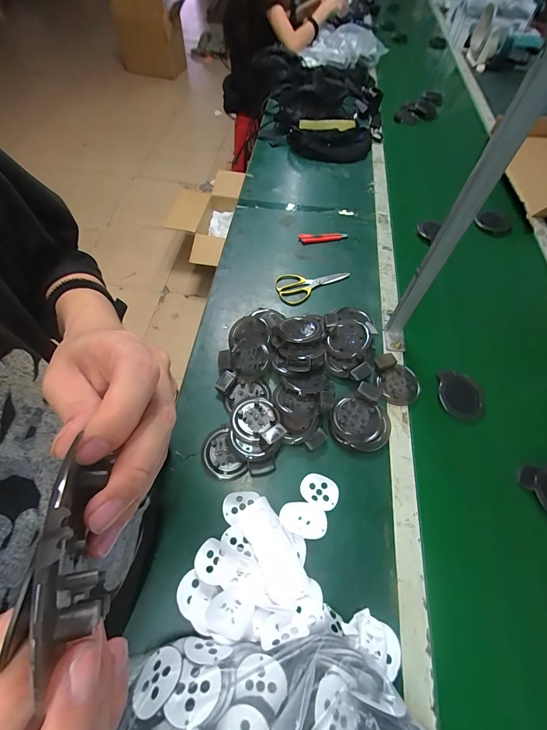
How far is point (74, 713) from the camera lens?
85 mm

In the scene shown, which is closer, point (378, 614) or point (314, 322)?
point (378, 614)

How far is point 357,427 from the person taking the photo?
21.40 inches

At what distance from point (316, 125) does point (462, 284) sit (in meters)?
0.744

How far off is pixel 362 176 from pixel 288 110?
1.109 ft

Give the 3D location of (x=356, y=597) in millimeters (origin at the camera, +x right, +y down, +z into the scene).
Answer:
(120, 336, 448)

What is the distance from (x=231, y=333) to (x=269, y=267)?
23.5 centimetres

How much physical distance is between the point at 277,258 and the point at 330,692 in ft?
2.543

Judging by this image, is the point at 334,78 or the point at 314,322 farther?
the point at 334,78

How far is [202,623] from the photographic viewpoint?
1.370ft

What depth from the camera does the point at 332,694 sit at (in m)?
0.350

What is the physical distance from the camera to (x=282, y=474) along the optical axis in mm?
520

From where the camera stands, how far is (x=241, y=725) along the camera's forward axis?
0.345 m

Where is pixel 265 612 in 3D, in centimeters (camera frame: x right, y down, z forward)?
(-1.0, 33.0, 41.4)

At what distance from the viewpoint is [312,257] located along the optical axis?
78.8cm

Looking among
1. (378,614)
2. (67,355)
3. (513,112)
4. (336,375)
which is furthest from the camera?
(336,375)

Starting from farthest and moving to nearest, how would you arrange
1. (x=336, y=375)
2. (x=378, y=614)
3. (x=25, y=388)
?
(x=336, y=375)
(x=378, y=614)
(x=25, y=388)

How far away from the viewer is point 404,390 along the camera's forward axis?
0.610 meters

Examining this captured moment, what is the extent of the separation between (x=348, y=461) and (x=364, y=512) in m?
0.082

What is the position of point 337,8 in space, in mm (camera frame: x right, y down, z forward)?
(260, -1433, 1247)

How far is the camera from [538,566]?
0.558 meters

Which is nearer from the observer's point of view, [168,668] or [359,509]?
[168,668]

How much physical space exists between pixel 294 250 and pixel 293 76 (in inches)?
32.42
